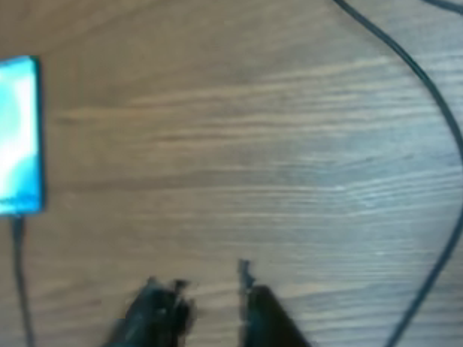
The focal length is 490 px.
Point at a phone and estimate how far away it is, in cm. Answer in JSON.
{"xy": [9, 75], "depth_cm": 51.0}
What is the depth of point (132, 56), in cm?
45.5
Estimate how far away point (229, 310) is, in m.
0.39
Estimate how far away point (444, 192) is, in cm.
33.2
